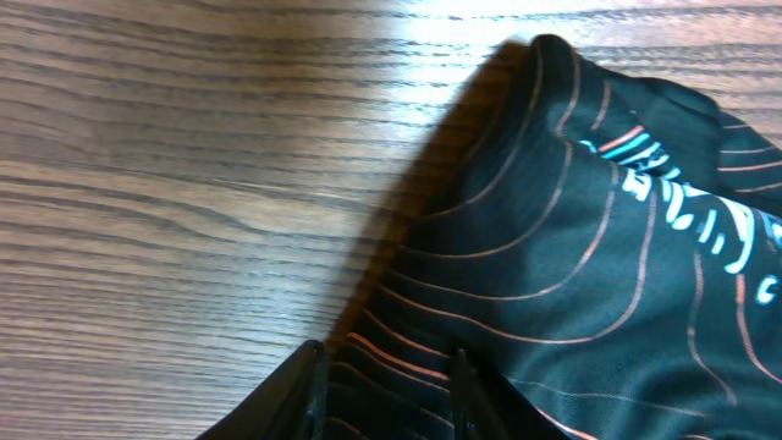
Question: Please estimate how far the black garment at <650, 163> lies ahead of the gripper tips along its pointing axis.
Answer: 0.027m.

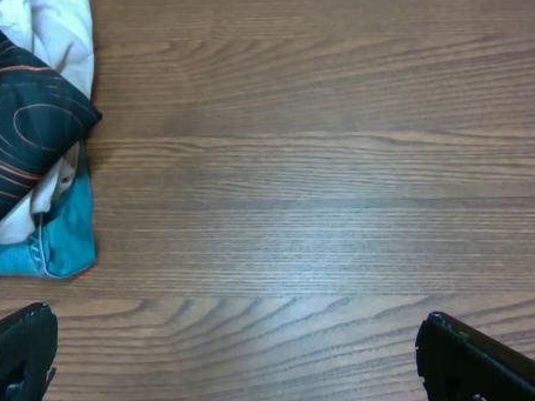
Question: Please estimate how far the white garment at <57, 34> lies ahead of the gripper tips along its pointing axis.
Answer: 0.324m.

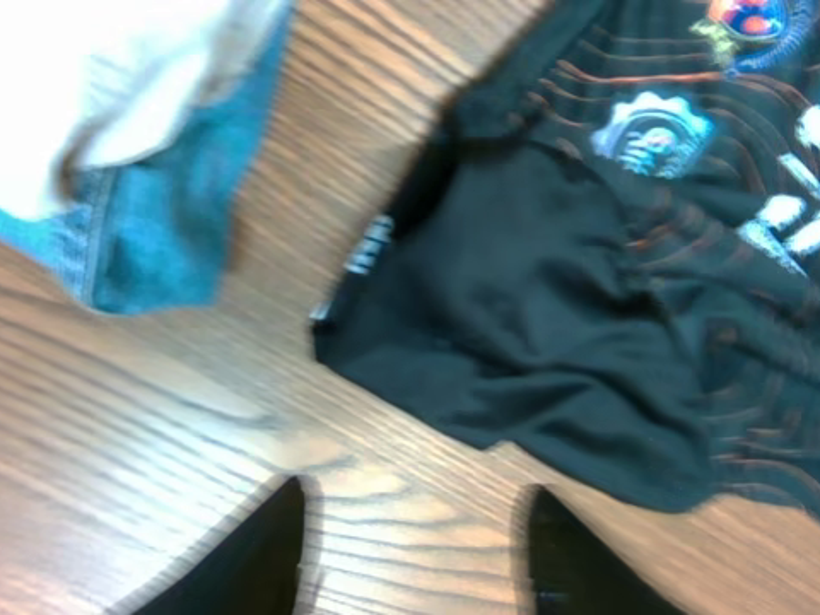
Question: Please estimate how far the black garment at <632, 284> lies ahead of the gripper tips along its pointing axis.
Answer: 0.145m.

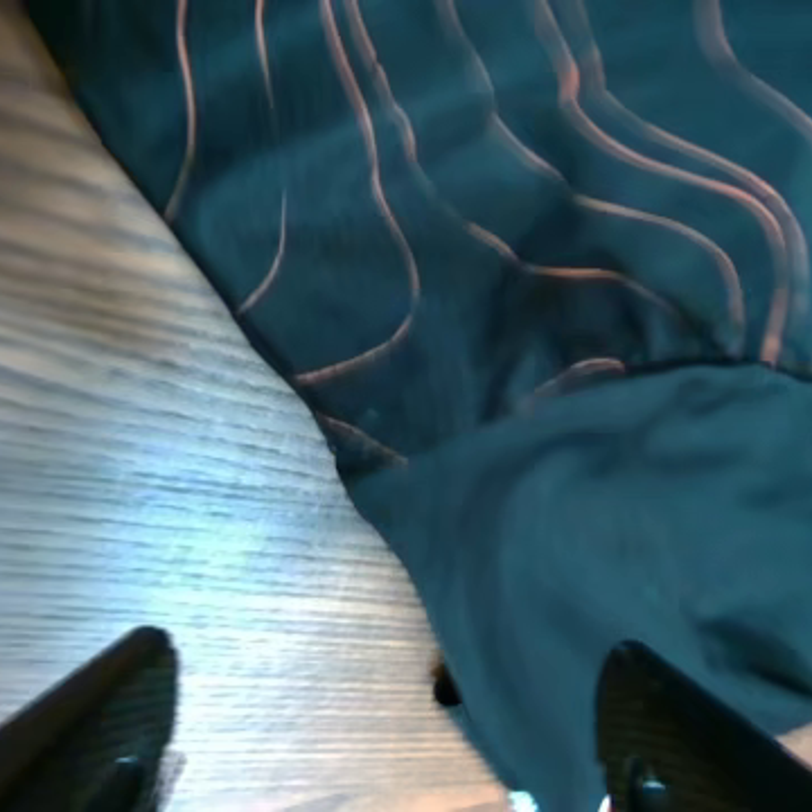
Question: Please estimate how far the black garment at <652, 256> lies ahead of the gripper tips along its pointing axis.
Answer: 0.068m.

